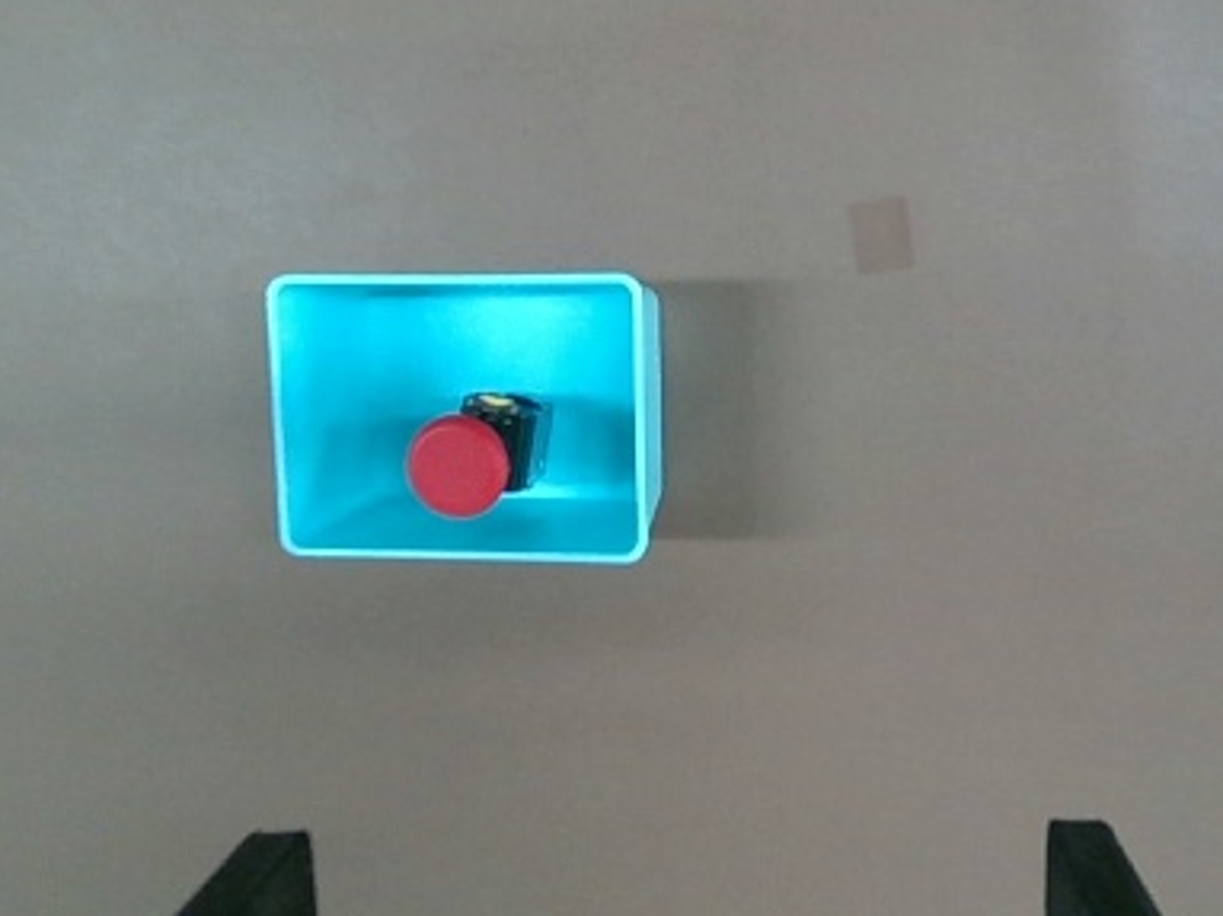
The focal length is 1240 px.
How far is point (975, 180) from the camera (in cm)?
50.3
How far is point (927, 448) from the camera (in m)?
0.518
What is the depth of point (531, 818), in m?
0.554
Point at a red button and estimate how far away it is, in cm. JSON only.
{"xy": [455, 454], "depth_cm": 45.6}
